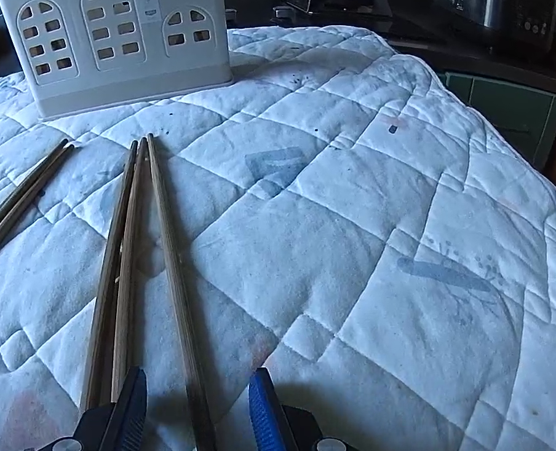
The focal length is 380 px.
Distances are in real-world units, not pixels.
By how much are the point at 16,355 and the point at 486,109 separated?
2.758ft

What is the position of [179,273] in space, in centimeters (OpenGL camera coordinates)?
(-4.3, -2.1, -16.2)

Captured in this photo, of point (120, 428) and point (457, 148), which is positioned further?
point (457, 148)

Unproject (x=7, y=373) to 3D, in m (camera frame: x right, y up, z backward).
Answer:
(-0.111, -0.060, -0.118)

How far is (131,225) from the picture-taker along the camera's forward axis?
0.18 metres

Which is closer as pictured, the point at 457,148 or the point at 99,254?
the point at 99,254

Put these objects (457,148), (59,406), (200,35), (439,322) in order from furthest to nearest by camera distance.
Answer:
(200,35)
(457,148)
(439,322)
(59,406)

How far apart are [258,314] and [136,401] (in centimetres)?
6.5

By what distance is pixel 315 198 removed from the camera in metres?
0.21

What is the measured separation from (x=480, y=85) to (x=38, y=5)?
28.78 inches

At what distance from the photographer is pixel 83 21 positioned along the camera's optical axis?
255 mm

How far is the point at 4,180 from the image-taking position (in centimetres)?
23.1

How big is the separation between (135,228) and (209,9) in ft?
0.70

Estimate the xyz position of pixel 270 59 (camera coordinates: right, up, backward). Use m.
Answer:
(0.000, 0.186, -0.398)

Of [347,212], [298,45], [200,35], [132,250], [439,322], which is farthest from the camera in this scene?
[298,45]

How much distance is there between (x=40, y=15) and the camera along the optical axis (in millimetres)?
240

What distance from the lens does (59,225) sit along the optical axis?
18.9 centimetres

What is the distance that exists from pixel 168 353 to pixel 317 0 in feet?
2.66

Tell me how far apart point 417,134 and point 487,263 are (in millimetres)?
129

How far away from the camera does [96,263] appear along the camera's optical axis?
0.17 meters

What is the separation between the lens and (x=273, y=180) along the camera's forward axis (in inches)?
8.66

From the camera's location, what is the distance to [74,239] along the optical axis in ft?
0.59

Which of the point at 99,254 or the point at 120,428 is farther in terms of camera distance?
the point at 99,254
